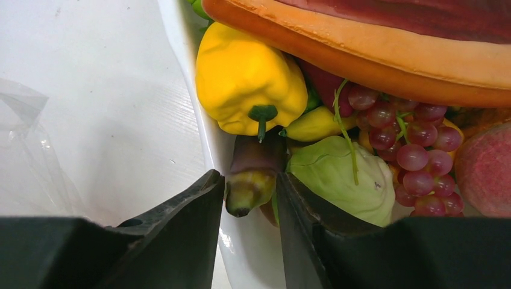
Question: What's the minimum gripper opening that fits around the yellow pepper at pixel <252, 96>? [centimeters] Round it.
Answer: Approximately 8 cm.

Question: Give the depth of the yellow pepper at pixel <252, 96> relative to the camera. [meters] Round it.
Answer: Approximately 0.17 m.

